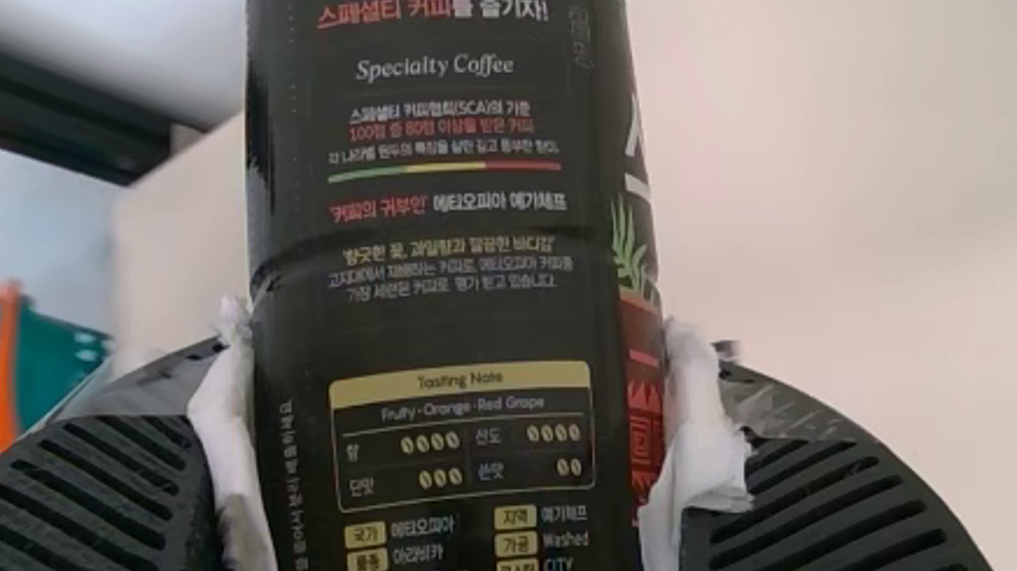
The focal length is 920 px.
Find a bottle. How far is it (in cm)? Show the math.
Position in the image: (453, 266)
Opposite edges: (253, 276), (656, 264)
Size in pixels = sqrt((656 - 253)^2 + (276 - 264)^2) = 403 px
Real size ≈ 5.0 cm
Depth = focal length * real size / size in pixels = 920 * 5.0 / 403 = 11.4 cm
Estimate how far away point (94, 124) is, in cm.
54.0
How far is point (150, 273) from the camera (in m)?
0.533
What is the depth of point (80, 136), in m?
0.540
